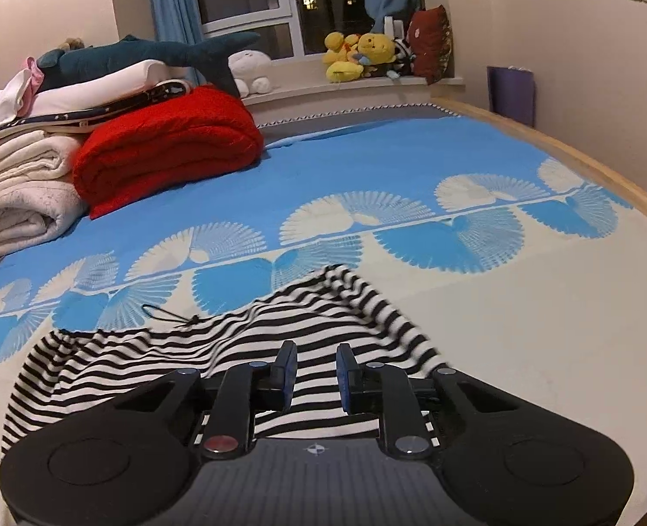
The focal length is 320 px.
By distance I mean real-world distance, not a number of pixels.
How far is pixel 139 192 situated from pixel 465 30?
1.448 m

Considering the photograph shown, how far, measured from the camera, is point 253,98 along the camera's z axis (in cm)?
120.5

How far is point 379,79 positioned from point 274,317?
1.317m

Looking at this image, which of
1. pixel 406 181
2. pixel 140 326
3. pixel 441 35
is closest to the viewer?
pixel 140 326

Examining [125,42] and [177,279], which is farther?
[125,42]

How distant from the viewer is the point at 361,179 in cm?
70.8

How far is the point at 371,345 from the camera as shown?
0.942 ft

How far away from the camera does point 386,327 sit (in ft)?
0.943

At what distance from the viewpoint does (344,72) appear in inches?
47.43

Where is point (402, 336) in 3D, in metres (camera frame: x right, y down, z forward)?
(0.070, 0.064, 0.277)

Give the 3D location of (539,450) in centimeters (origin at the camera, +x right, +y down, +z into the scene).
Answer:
(4.4, 3.7, 4.6)

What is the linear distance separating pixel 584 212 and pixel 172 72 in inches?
46.58

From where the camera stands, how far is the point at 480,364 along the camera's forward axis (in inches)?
11.71

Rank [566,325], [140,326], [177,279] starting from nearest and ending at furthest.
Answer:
1. [566,325]
2. [140,326]
3. [177,279]

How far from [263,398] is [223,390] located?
0.046ft

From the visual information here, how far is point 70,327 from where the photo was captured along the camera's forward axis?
1.382 ft

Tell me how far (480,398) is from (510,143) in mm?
991

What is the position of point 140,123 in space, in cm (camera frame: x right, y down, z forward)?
(-47.9, -37.3, 70.1)

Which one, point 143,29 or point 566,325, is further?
point 143,29

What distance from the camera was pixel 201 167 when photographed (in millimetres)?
838

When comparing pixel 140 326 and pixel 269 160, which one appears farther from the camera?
pixel 269 160

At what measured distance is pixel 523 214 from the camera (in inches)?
20.31

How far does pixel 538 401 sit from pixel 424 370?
0.133 metres
